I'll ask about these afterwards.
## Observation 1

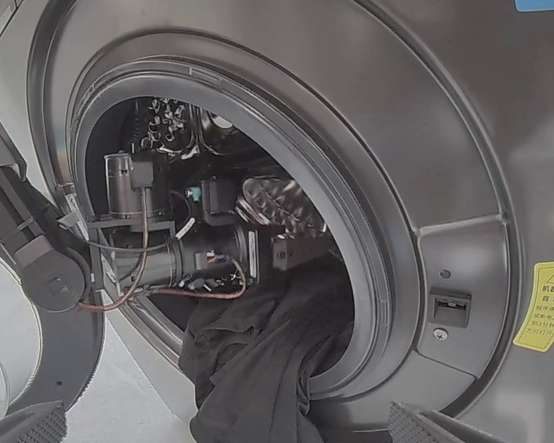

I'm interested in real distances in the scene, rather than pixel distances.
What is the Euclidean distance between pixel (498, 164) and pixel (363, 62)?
66 mm
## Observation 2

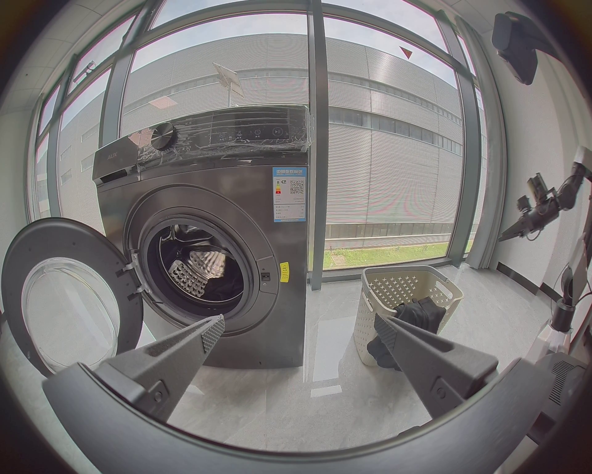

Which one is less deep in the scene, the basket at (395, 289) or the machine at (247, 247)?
the machine
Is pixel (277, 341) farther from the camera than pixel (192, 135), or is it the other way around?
pixel (277, 341)
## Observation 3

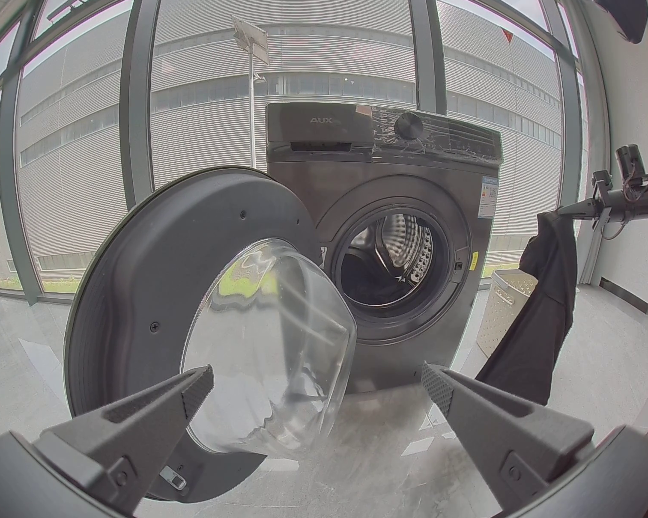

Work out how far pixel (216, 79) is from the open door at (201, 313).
1224 mm
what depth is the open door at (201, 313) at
173 mm
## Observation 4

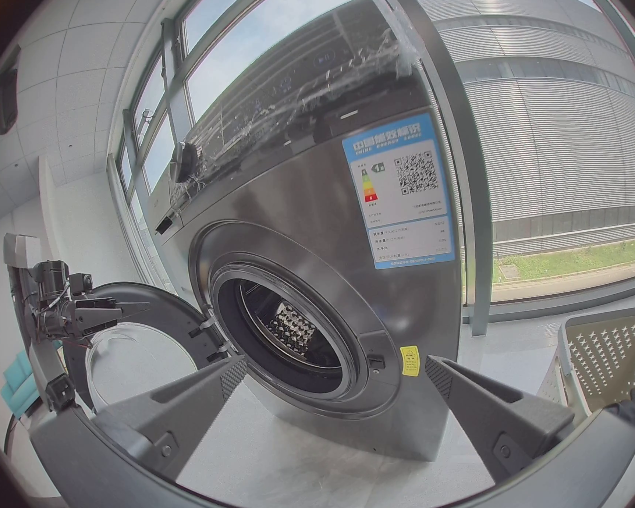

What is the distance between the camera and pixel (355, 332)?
218 mm
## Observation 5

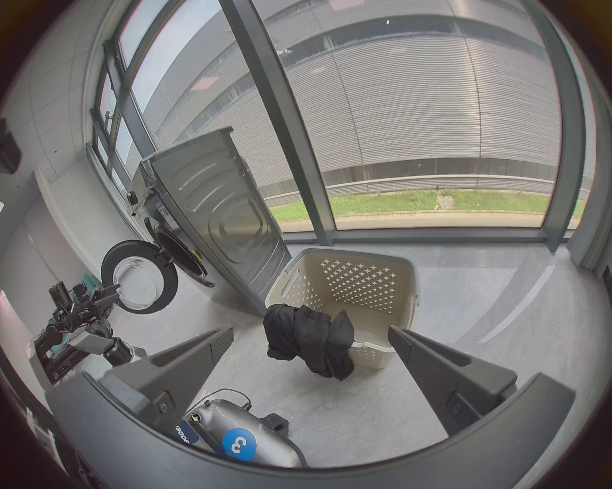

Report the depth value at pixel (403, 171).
687 mm
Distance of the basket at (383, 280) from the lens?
492 mm
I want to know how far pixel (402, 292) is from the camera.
460 mm
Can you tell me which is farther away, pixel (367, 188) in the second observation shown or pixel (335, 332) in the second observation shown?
pixel (367, 188) in the second observation shown
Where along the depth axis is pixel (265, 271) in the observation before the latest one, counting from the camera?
250 mm
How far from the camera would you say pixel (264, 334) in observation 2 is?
444 mm
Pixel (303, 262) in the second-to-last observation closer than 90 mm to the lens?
no
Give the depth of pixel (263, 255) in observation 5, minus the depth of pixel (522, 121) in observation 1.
655 mm
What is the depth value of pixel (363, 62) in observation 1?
134 mm
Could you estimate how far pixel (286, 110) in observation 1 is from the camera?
167 mm
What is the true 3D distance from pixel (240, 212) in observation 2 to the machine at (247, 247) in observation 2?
82 mm
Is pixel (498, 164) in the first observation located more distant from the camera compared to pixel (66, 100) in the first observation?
no
